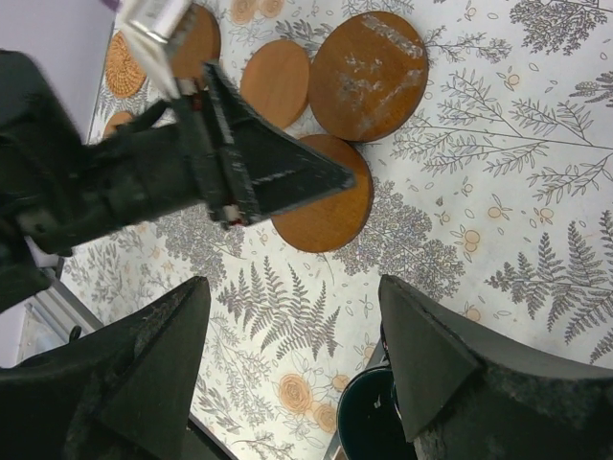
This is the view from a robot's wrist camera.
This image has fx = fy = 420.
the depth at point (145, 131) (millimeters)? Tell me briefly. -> Close to 253 millimetres.
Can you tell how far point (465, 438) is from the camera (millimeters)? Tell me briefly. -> About 74 millimetres from the camera.
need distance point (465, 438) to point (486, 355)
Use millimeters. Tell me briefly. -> About 15 millimetres, straight-line.
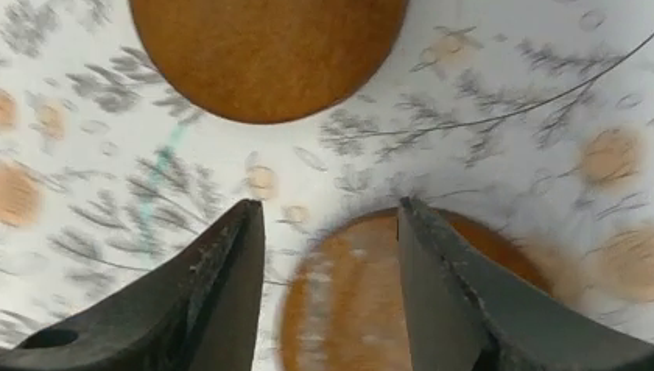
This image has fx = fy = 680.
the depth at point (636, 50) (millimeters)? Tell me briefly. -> Close to 222 millimetres.
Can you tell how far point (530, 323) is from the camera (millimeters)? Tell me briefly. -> About 79 millimetres from the camera.
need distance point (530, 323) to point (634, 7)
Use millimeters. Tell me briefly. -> About 178 millimetres, straight-line.
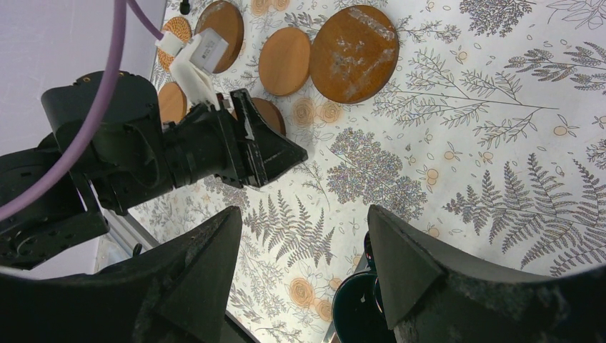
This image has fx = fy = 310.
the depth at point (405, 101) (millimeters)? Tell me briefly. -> Close to 329 millimetres.
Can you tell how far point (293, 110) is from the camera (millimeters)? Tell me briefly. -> About 412 millimetres from the camera.
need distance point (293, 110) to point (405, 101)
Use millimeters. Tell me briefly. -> About 149 millimetres, straight-line.
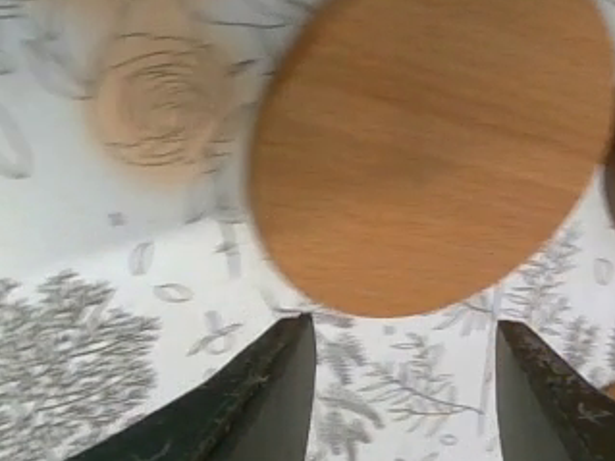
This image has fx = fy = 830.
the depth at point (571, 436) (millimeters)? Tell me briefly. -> Close to 87 millimetres.
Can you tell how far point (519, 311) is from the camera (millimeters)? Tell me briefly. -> About 230 millimetres from the camera.
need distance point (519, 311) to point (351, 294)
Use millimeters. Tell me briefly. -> About 64 millimetres, straight-line.
